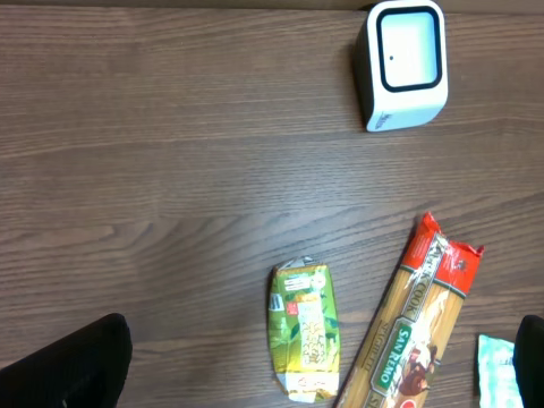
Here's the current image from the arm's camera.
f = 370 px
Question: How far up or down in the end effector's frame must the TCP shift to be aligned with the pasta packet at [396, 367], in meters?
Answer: Down 0.242 meters

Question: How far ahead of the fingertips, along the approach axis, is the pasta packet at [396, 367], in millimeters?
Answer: 193 millimeters

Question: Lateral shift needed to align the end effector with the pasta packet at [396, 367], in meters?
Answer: Right 0.079 meters

